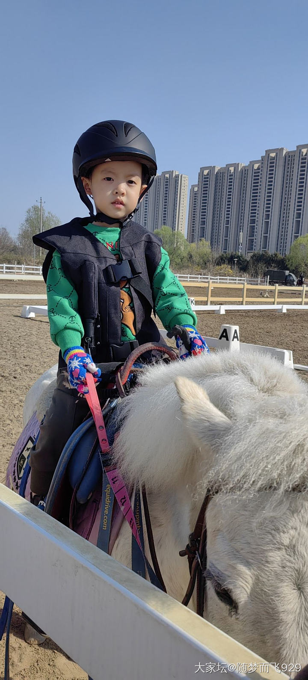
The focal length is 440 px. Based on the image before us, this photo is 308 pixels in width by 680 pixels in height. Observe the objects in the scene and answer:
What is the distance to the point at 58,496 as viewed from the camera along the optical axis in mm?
1640

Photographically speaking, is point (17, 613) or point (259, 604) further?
point (17, 613)

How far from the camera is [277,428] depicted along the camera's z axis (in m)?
1.01

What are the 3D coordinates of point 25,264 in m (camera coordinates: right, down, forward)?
(-11.52, -6.75, 39.50)

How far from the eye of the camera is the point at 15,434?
4.72m

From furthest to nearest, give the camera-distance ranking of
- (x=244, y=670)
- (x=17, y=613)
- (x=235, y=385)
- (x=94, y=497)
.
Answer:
(x=17, y=613), (x=94, y=497), (x=235, y=385), (x=244, y=670)

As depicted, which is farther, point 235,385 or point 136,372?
point 136,372

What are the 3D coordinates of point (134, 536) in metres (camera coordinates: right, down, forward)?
(-0.06, 0.60, 1.35)

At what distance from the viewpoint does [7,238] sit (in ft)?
209

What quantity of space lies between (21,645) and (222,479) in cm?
197

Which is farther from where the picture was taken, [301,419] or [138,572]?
[138,572]

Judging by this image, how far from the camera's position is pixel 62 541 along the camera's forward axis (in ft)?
3.42

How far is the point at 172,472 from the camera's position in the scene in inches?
48.9

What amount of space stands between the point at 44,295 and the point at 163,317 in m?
11.5

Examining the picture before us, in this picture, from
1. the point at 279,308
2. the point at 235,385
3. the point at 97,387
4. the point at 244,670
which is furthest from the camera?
the point at 279,308

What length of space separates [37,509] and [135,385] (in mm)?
637

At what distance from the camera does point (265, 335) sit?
11914 mm

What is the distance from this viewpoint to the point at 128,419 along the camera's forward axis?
141 cm

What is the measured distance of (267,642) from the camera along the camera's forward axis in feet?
3.06

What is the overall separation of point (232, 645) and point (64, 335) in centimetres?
132

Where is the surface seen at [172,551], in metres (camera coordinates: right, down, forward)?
(0.05, 0.60, 1.25)

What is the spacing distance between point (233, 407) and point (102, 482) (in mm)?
633

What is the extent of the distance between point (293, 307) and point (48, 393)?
14.7 meters
